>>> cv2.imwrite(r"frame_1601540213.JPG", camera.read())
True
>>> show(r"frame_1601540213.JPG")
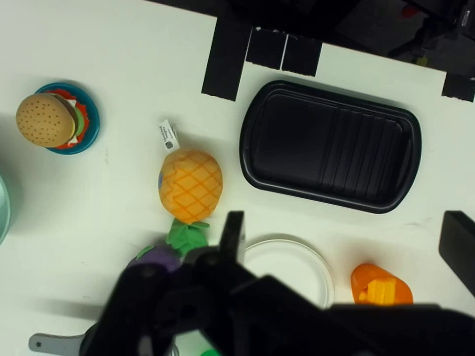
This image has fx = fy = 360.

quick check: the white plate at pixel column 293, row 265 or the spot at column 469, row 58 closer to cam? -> white plate at pixel column 293, row 265
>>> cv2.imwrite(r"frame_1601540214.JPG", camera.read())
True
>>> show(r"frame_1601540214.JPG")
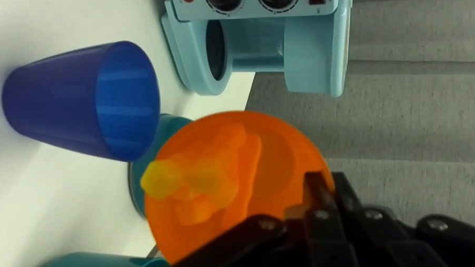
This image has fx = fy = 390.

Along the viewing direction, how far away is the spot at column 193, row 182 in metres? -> 0.174
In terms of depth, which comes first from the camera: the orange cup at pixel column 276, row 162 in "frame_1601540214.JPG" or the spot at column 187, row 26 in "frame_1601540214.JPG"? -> orange cup at pixel column 276, row 162 in "frame_1601540214.JPG"
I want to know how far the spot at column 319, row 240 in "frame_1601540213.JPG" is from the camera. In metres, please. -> 0.551
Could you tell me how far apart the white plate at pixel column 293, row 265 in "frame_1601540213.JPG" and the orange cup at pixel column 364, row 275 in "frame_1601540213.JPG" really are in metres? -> 0.107
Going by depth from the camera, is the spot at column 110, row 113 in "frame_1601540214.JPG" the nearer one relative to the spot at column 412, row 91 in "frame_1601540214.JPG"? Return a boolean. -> True
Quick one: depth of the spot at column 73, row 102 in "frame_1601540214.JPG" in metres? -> 0.232
